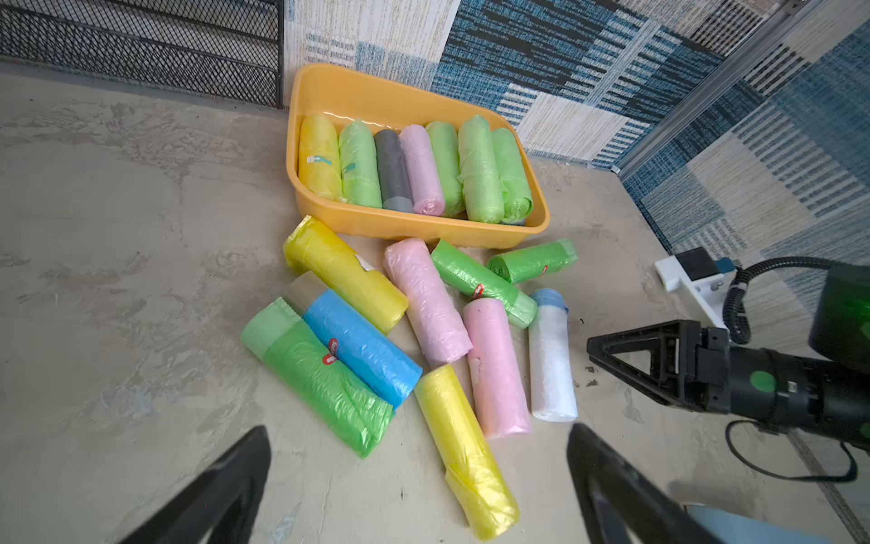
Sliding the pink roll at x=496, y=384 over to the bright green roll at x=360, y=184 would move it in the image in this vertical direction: up.
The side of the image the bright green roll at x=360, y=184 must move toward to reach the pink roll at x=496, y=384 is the right.
